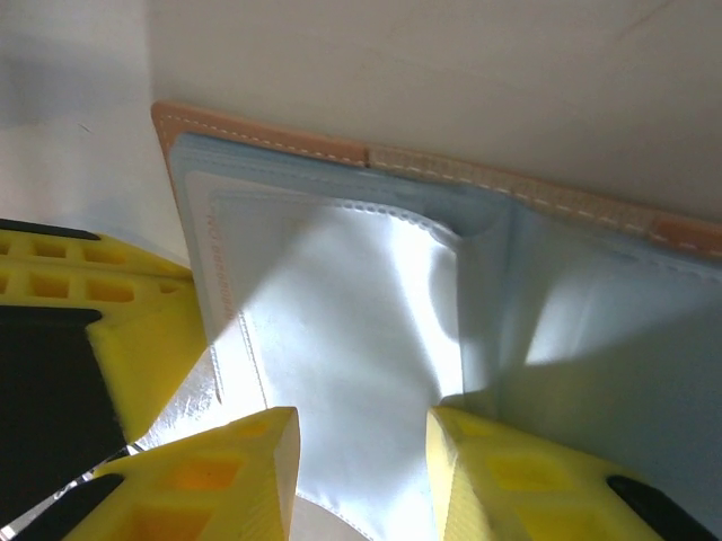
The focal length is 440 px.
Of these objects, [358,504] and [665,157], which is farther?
[358,504]

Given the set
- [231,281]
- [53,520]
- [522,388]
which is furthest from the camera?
[231,281]

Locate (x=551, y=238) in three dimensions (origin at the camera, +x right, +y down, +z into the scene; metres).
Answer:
(0.028, -0.005, 0.064)

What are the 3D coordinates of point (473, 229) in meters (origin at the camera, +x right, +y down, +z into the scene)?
(0.017, -0.006, 0.066)

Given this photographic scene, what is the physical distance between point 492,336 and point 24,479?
0.331 ft

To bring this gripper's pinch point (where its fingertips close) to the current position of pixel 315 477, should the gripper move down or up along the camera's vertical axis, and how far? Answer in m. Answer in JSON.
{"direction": "down", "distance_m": 0.027}

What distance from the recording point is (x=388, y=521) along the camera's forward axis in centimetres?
11.9

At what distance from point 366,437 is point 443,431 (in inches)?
1.27

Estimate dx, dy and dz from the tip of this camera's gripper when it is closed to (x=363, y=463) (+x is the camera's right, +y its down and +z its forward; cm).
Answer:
(0.0, 1.5, 1.8)

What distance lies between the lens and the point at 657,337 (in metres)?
0.06

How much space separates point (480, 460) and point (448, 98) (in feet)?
0.18

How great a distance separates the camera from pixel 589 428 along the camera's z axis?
0.07 metres

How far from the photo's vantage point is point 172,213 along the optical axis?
12.3 centimetres

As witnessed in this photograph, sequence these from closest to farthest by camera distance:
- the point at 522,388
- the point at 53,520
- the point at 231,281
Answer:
the point at 53,520 → the point at 522,388 → the point at 231,281

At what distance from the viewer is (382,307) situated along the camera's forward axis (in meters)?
0.08

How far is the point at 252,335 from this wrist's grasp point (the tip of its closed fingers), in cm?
3.8

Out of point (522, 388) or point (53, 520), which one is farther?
point (522, 388)

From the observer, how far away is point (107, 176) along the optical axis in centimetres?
13.3

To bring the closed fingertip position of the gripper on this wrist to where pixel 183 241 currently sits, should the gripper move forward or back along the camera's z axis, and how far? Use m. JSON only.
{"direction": "forward", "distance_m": 0.032}

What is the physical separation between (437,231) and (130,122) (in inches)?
3.59

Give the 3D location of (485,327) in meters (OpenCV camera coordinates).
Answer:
(0.021, 0.009, 0.073)

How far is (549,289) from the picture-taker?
66 mm

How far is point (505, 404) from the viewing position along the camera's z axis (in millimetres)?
79

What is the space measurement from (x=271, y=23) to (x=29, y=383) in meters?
0.08

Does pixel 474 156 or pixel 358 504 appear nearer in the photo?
pixel 474 156

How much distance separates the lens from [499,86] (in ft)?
0.20

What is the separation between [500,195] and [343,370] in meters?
0.05
